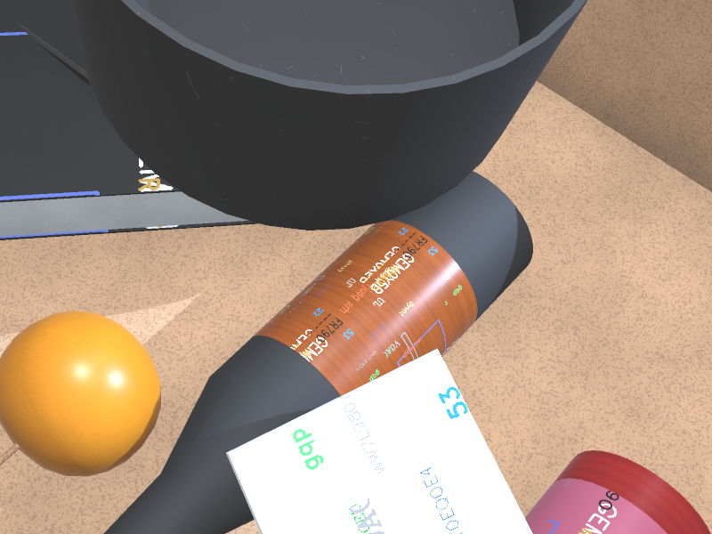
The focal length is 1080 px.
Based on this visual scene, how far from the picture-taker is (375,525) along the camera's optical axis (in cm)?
34.6

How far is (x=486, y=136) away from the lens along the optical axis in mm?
410

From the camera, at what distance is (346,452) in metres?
0.354

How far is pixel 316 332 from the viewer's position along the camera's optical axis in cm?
41.0

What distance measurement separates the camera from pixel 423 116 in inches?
13.92

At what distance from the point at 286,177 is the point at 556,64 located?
21.8cm

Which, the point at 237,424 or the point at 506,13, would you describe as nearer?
the point at 237,424

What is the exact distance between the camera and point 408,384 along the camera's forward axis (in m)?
0.358

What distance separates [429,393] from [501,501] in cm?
4.1

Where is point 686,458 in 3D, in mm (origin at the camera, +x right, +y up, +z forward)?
(139, -81, 456)

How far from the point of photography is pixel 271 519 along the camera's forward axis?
1.150ft

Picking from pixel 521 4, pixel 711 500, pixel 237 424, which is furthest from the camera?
pixel 521 4

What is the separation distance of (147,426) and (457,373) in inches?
5.45

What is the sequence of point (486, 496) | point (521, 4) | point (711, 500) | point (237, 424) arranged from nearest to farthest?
1. point (486, 496)
2. point (237, 424)
3. point (711, 500)
4. point (521, 4)

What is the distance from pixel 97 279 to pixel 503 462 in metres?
0.197

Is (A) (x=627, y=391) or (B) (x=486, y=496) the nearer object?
(B) (x=486, y=496)

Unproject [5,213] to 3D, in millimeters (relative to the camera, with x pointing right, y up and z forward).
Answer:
(-156, 24, 482)

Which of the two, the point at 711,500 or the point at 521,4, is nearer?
the point at 711,500

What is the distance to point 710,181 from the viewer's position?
1.744ft

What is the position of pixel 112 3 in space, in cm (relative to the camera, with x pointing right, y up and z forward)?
(-7.6, 8.2, 33.7)

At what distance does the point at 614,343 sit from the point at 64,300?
246 mm

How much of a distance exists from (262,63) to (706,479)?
25.5cm

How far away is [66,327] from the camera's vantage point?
40.3 cm
